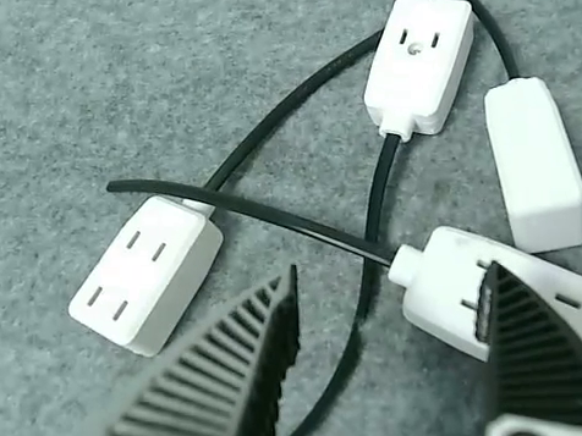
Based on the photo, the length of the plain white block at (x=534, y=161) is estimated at 5.4 cm.
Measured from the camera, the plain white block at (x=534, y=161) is 15.7 cm away.
